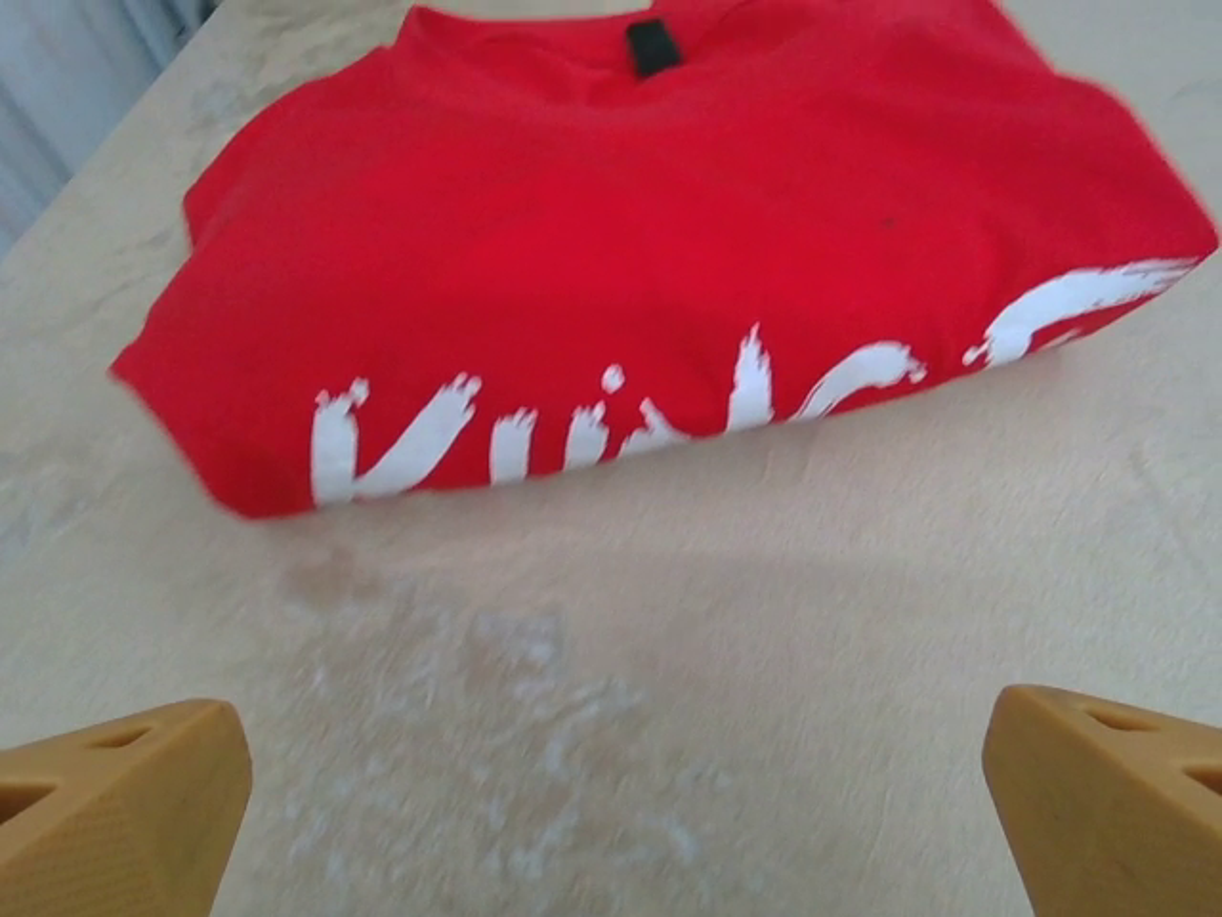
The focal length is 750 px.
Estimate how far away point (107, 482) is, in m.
0.21
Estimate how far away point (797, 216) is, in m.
0.18
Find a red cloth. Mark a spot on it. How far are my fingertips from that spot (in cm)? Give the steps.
Where the fingertips would meet: at (609, 725), depth ≈ 9.4 cm
Red cloth: at (482, 237), depth ≈ 17.9 cm
Ahead = object depth - fingertip depth = 17.9 - 9.4 = 8.5 cm
Right of the fingertips ≈ -3.0 cm
Down from the fingertips ≈ -8.6 cm
Distance = √(ahead² + right² + down²) = √(8.5² + (-3.0)² + (-8.6)²) = 12.5 cm
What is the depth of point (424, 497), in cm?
19.5
